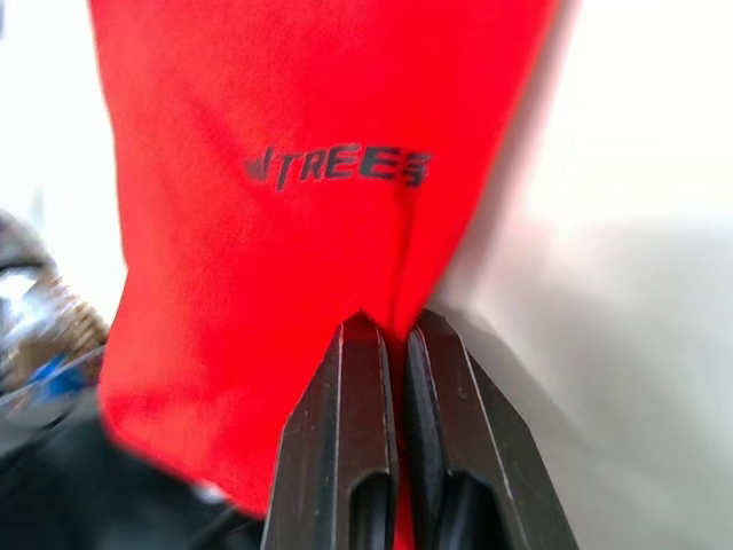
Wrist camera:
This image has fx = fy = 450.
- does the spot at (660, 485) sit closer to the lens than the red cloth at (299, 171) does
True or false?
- true
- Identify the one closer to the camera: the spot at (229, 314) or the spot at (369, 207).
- the spot at (369, 207)
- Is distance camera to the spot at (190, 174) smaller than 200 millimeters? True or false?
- true
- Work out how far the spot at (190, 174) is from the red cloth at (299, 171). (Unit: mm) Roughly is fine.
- 38 millimeters
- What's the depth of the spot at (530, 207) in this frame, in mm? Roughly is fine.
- 81 millimeters
